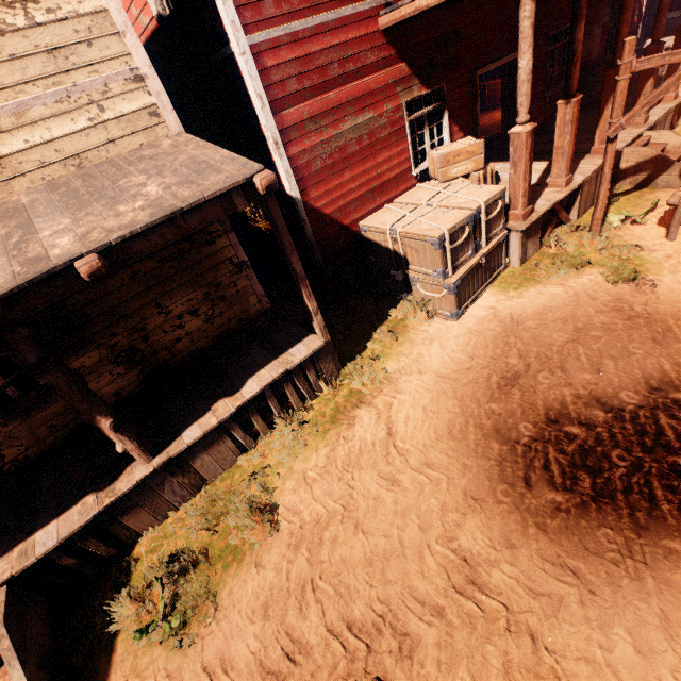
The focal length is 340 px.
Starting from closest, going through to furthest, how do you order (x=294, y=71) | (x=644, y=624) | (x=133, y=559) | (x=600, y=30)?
(x=644, y=624) → (x=133, y=559) → (x=294, y=71) → (x=600, y=30)

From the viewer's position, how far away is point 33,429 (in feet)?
17.2

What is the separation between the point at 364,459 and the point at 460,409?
1.62m

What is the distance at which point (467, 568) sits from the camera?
11.9 feet

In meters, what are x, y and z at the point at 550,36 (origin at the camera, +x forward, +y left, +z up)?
(9.80, -6.05, 8.74)

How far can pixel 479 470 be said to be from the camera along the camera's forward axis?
14.3 feet

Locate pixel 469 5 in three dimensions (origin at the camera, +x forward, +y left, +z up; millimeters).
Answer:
(7598, -2885, 7467)

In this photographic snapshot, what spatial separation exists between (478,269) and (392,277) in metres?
1.70

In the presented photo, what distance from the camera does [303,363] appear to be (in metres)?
5.64

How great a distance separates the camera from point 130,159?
14.9 feet

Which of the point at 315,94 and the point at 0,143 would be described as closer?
the point at 0,143

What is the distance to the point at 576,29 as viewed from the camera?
5910mm

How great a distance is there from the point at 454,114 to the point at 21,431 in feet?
35.8

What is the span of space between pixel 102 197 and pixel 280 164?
11.0 feet

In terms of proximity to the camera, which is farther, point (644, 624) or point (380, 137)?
point (380, 137)

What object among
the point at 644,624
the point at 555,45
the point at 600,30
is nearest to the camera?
the point at 644,624

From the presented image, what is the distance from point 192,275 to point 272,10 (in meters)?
4.36

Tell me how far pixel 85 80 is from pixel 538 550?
7637 mm

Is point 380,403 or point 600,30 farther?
point 600,30

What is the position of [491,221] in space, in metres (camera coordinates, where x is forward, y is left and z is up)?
(6.57, -2.91, 2.29)

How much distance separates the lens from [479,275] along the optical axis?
6746 millimetres

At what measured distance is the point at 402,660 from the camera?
3.23 metres

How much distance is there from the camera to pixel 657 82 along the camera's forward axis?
1406 centimetres
